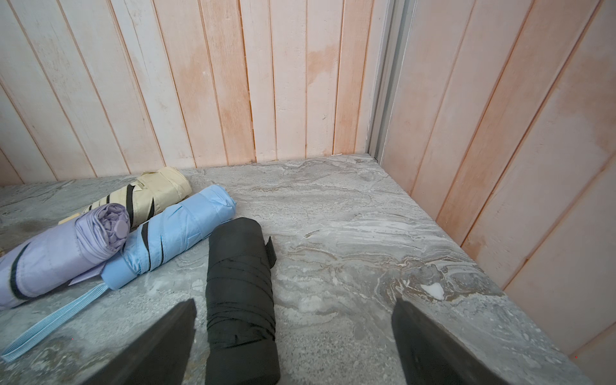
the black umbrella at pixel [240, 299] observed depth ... 192mm
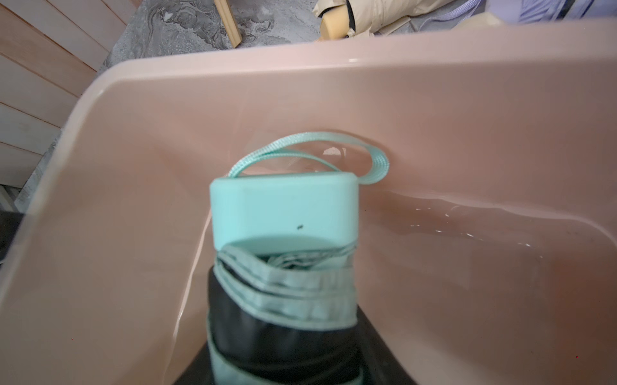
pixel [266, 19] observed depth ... 305mm
